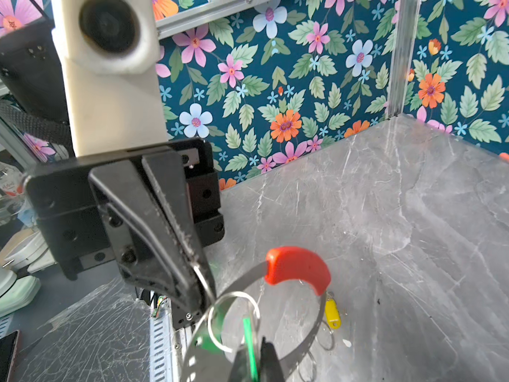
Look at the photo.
If a cloth is pulled across the picture starting from the right edge, which gets covered first: the green key at (x=249, y=333) or the yellow key at (x=332, y=312)? the yellow key
If the arm picks up the yellow key at (x=332, y=312) and sets it down on the green key at (x=249, y=333), is its sideways motion in the image rightward? no
